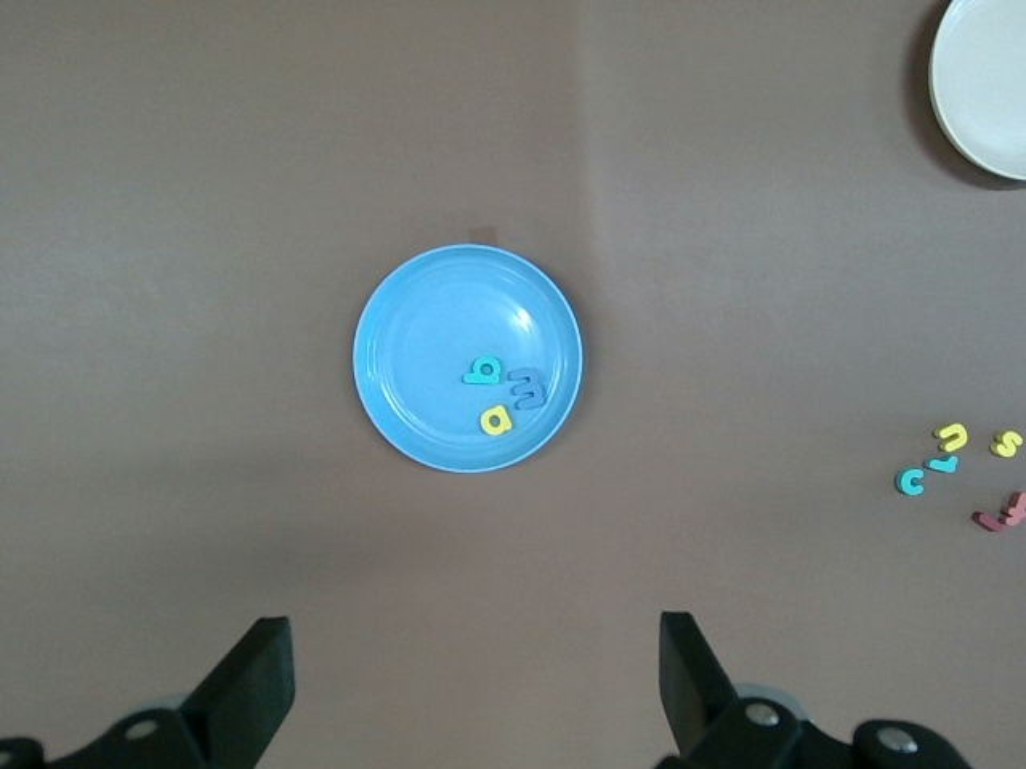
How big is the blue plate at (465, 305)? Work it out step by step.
Actual size ≈ 19.8 cm
Opposite edges: (353, 358), (581, 358)
Size in pixels = 581 − 353 = 228 px
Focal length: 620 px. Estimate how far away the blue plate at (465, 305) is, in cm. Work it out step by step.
Depth = focal length × actual size ÷ size in pixels = 620 × 19.8 ÷ 228 = 53.8 cm
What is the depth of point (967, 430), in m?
0.585
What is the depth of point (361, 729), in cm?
58.8
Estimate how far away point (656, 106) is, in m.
0.548
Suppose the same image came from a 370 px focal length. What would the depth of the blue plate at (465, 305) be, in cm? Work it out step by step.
Depth = focal length × actual size ÷ size in pixels = 370 × 19.8 ÷ 228 = 32.1 cm
